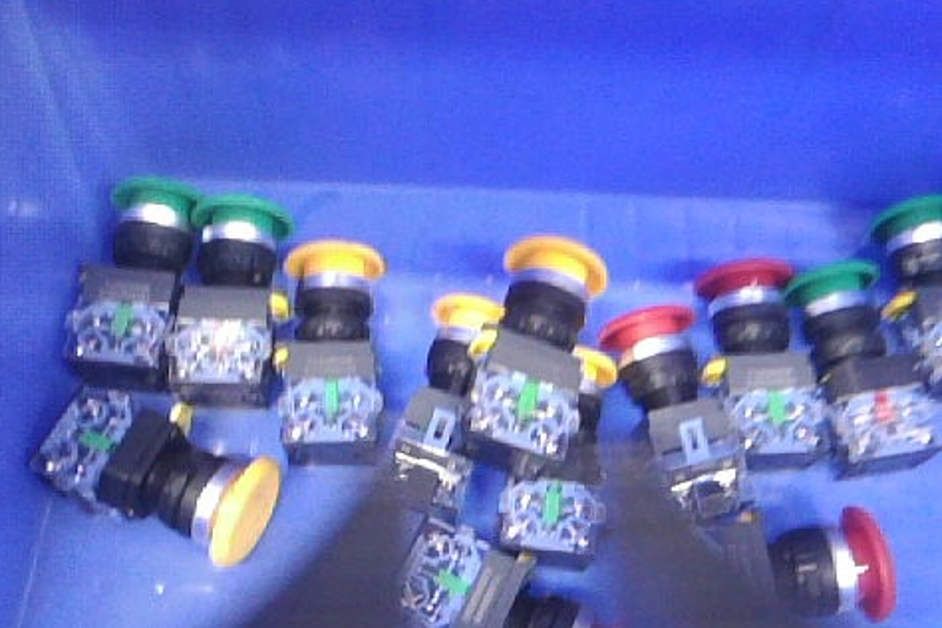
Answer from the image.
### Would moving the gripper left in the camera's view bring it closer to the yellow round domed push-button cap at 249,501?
Yes.

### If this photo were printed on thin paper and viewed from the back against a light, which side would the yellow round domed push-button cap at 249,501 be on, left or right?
Right.

